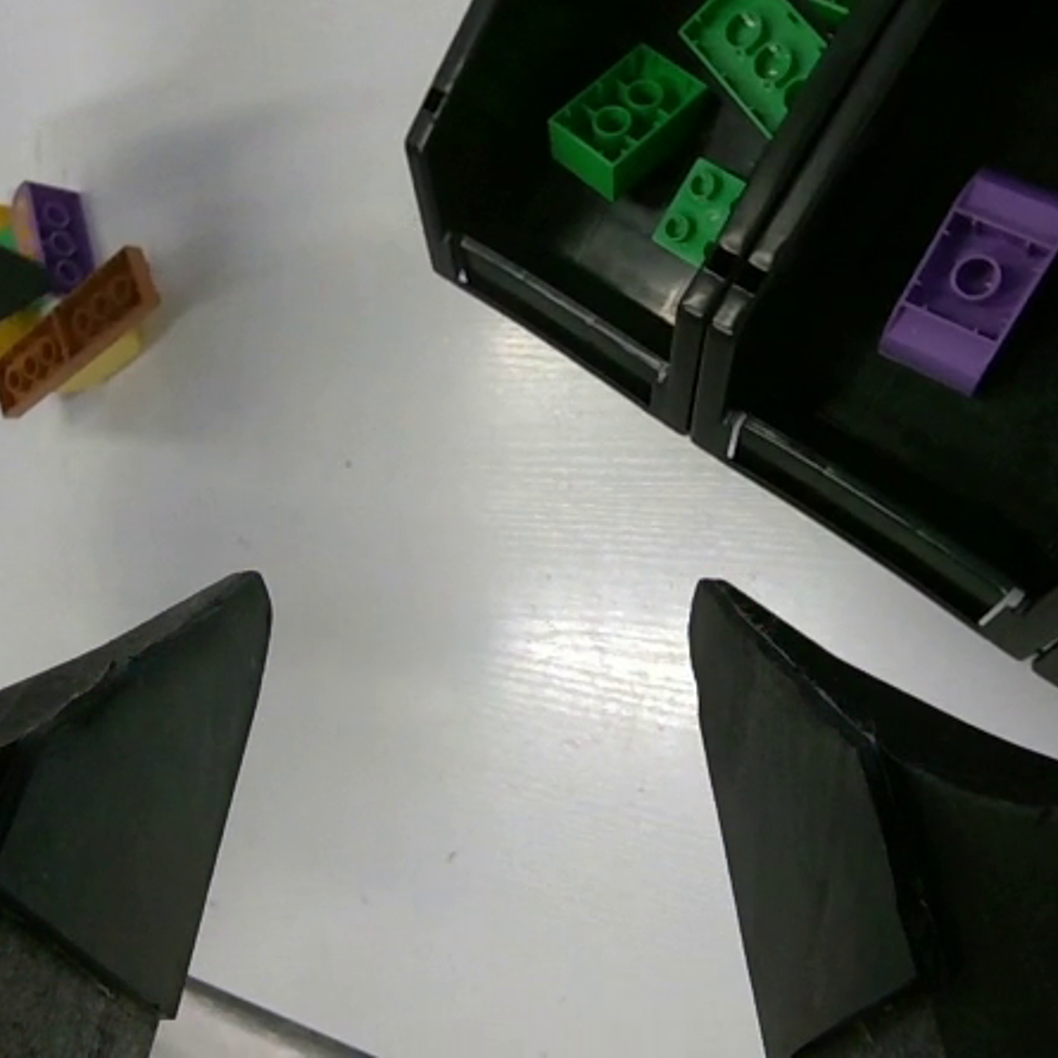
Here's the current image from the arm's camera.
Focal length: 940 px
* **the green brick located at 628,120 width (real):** 3.6 centimeters.
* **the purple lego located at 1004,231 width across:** 3.1 centimeters.
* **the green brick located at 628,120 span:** 5.2 centimeters.
